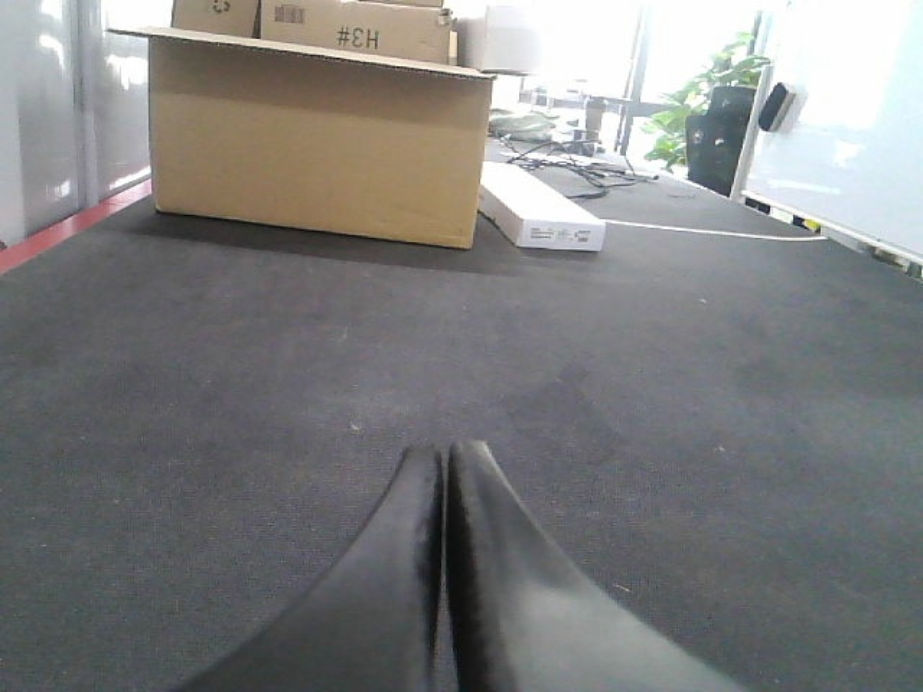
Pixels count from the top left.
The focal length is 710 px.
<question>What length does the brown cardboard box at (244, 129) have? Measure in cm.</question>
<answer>44.7 centimetres</answer>
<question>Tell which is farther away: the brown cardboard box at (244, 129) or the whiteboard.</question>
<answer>the whiteboard</answer>
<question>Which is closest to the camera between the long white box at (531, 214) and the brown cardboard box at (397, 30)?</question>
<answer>the brown cardboard box</answer>
